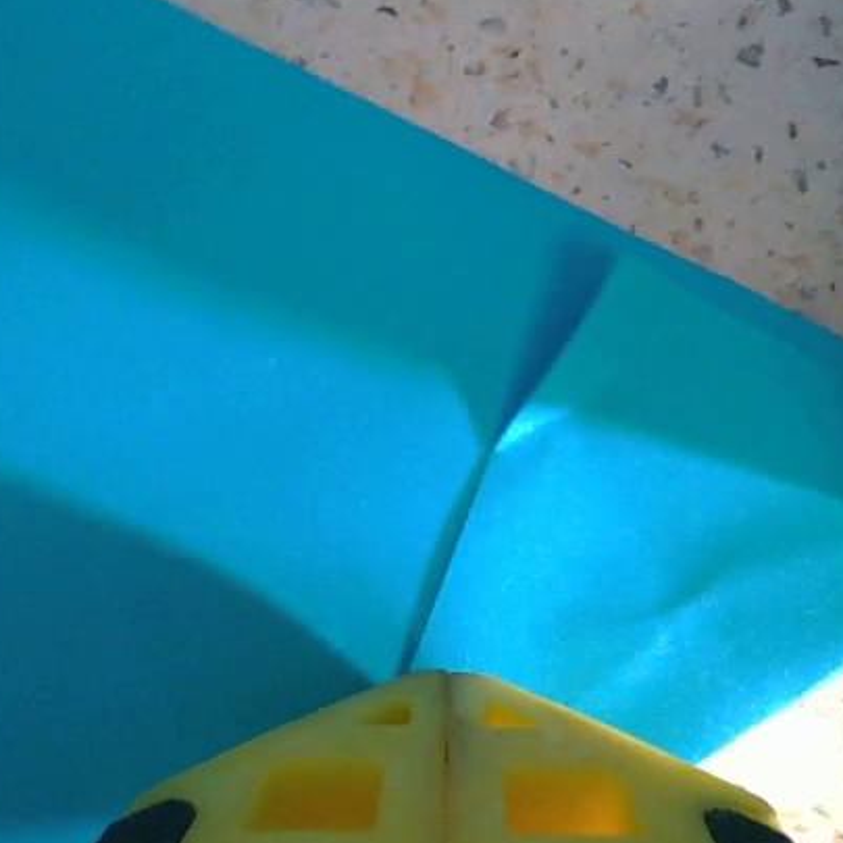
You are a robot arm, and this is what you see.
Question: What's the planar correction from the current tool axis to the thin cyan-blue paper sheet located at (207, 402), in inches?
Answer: 1.1 inches left, 1.3 inches up

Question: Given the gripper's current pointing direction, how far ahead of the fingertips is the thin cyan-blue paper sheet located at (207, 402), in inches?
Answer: 0.6 inches

